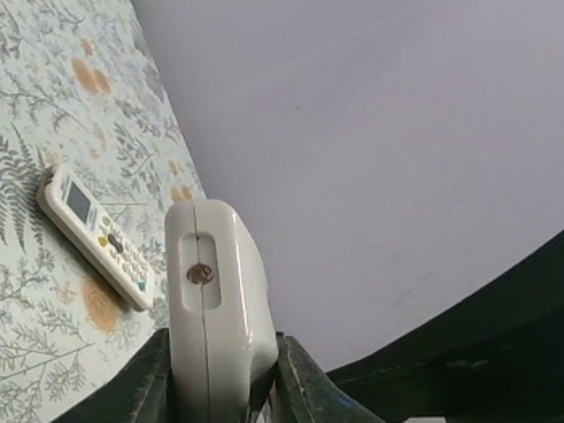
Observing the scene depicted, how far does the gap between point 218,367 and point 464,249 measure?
751 millimetres

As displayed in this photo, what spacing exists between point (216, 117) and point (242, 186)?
10.7 cm

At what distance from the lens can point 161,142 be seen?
0.769 metres

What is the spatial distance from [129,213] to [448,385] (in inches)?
17.18

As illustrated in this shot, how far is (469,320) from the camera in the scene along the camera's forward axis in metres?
0.192

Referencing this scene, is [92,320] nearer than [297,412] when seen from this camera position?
No

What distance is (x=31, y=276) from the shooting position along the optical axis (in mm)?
400

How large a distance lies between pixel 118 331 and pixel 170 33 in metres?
0.578

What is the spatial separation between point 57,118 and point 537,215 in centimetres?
58.0

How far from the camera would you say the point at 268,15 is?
90.6cm

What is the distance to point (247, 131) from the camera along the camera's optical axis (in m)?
0.897

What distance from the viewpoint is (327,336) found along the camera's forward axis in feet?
2.778

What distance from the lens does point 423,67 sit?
2.798ft

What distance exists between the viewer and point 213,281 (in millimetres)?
119

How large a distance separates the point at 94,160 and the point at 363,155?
1.324 ft

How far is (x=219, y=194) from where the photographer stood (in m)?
0.896

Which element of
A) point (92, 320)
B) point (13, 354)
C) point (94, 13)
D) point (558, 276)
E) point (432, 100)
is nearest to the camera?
point (558, 276)

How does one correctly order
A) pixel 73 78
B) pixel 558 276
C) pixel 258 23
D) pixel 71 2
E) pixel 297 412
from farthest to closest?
pixel 258 23
pixel 71 2
pixel 73 78
pixel 558 276
pixel 297 412

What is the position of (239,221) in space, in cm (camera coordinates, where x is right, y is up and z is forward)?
(-0.9, -0.2, 13.2)

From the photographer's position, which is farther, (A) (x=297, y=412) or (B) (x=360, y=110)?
(B) (x=360, y=110)

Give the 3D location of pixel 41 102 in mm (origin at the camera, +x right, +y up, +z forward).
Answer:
(-199, 90, 517)

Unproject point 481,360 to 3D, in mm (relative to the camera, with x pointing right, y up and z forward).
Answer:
(61, -46, 197)

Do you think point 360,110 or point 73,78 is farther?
point 360,110
